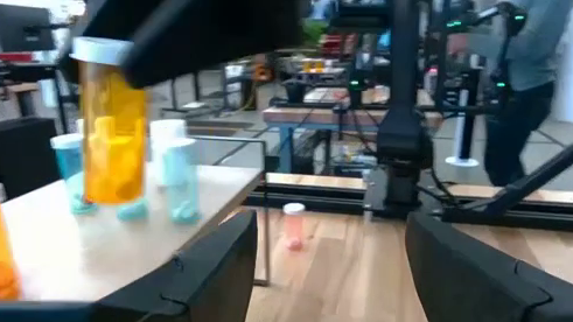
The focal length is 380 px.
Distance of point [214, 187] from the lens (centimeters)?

36.5cm

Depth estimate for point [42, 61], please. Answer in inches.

149.5in

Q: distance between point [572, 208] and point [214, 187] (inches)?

22.6in

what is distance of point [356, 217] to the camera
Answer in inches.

24.6in

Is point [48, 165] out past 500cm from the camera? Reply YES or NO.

NO

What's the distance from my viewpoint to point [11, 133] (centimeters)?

269.6cm

